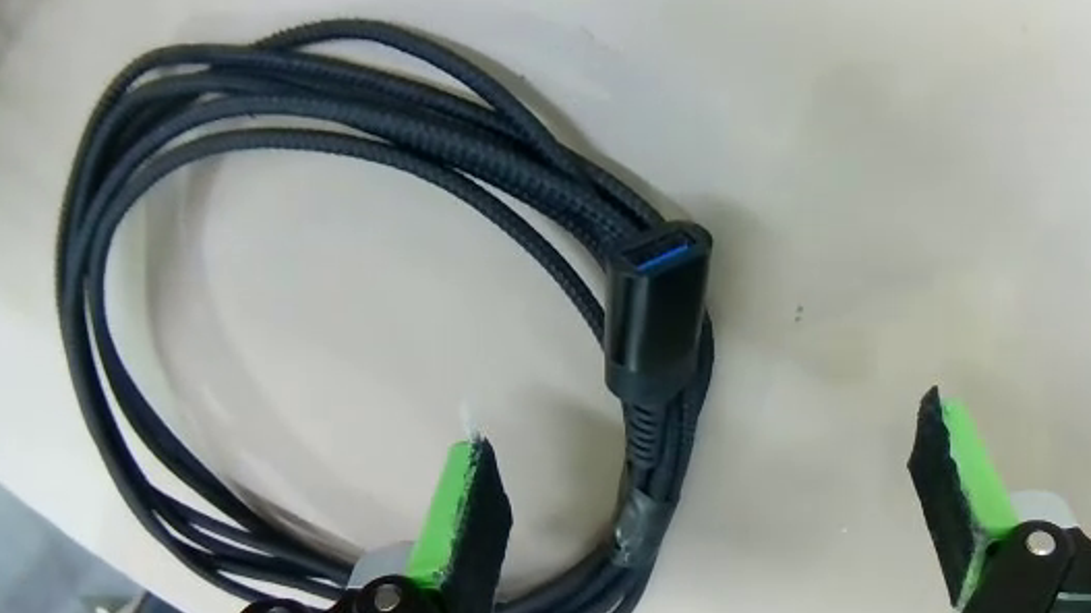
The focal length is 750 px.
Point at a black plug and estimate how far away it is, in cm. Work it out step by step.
Position in the image: (659, 268)
Opposite edges: (607, 307), (702, 317)
Size in pixels = sqrt((702 - 607)^2 + (317 - 307)^2) = 96 px
Physical size ≈ 1.7 cm
Distance = focal length * physical size / size in pixels = 750 * 1.7 / 96 = 13.3 cm
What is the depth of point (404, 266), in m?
0.163
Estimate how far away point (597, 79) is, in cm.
14.1
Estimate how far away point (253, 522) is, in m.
0.199
